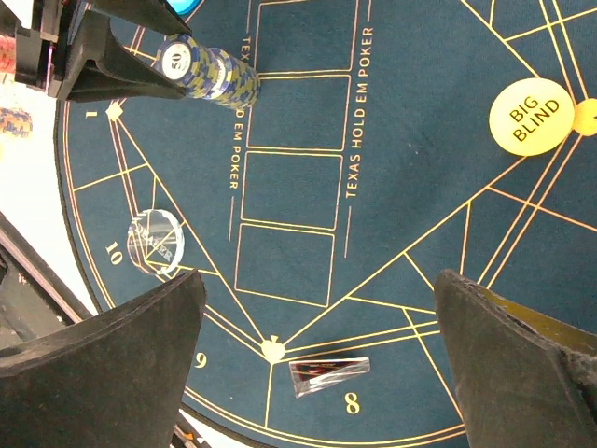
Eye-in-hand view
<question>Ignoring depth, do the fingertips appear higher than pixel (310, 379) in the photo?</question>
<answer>yes</answer>
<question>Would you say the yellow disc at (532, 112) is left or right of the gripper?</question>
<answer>right</answer>
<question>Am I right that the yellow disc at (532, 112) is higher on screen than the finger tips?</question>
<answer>yes</answer>
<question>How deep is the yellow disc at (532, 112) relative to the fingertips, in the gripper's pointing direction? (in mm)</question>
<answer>146 millimetres</answer>
